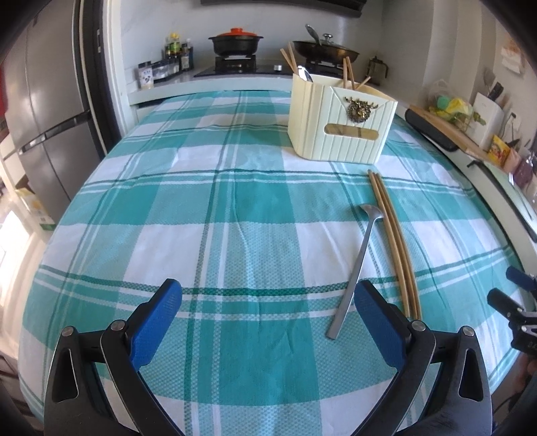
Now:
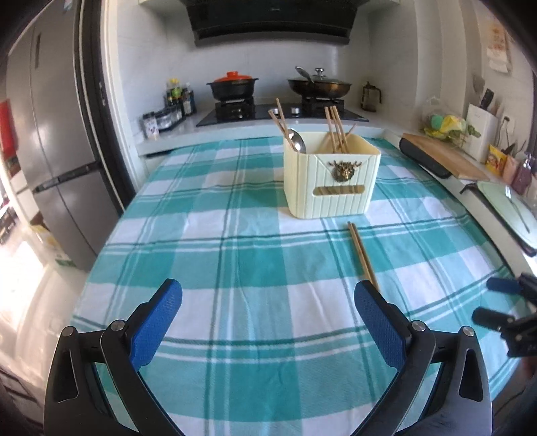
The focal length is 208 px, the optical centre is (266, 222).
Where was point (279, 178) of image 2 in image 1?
[282, 122]
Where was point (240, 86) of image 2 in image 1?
[243, 41]
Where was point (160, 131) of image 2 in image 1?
[155, 81]
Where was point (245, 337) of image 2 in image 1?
[242, 284]
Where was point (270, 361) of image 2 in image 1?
[275, 318]
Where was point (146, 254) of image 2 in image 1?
[127, 189]
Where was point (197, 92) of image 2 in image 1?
[196, 49]
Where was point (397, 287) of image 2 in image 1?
[416, 240]
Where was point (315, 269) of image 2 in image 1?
[327, 208]
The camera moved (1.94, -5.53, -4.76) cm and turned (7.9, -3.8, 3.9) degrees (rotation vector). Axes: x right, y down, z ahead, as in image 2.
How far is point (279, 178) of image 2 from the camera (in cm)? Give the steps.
Match in image 1: (282, 122)
Lens distortion: too large to triangulate
Depth ≈ 48.5 cm
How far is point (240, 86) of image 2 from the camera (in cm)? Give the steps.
Match in image 1: (243, 41)
Lens distortion: too large to triangulate
Depth ≈ 78.3 cm
